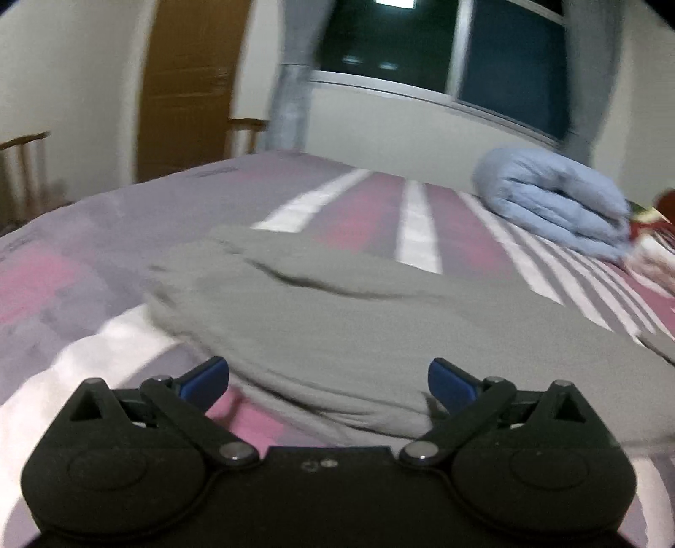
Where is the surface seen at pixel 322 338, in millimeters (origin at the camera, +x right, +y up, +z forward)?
(-5, -36, 213)

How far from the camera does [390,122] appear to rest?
155.4 cm

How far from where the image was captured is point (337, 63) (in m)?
1.50

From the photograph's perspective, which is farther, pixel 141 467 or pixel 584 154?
pixel 584 154

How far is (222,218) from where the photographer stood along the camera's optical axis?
0.42 metres

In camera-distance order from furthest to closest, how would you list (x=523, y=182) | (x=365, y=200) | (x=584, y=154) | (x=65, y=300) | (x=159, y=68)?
(x=159, y=68), (x=584, y=154), (x=523, y=182), (x=365, y=200), (x=65, y=300)

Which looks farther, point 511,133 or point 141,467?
point 511,133

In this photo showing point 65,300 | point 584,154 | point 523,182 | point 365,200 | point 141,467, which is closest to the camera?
point 141,467

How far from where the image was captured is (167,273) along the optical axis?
0.670 ft

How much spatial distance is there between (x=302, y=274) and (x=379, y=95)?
165.3 centimetres

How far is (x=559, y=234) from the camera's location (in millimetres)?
746

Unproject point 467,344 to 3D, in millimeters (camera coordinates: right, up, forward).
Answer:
(112, -48, 239)

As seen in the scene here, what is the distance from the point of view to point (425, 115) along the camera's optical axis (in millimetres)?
1503

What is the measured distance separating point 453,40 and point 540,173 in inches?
48.52

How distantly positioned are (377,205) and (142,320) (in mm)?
529

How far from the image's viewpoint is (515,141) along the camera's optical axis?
1447 millimetres

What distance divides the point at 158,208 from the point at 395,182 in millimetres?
779

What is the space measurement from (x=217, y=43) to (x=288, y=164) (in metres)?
1.35

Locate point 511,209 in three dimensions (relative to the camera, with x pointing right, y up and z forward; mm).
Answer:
(518, 220, 781)

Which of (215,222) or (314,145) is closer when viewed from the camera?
(215,222)

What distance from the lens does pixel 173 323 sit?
198mm

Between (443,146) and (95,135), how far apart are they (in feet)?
7.28

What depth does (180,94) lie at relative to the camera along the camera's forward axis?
5.264ft
